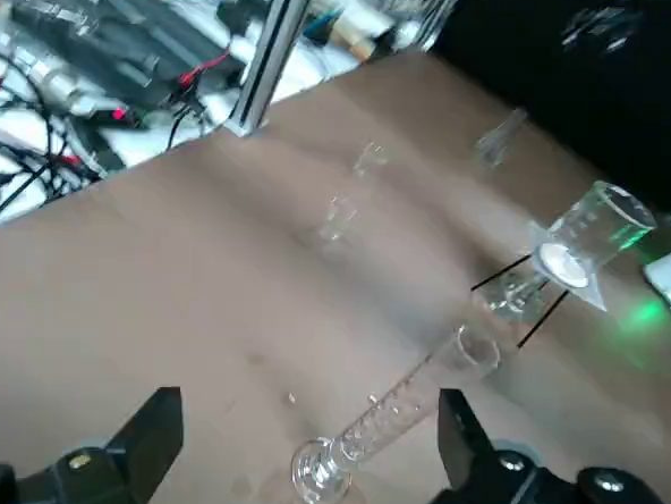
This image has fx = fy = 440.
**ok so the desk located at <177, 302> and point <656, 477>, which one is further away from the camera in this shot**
Point <656, 477>

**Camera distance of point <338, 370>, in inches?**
19.9 in

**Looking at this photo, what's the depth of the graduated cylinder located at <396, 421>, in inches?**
12.4 in

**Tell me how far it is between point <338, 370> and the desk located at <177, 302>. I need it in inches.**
7.6 in

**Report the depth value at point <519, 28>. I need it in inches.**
59.4 in

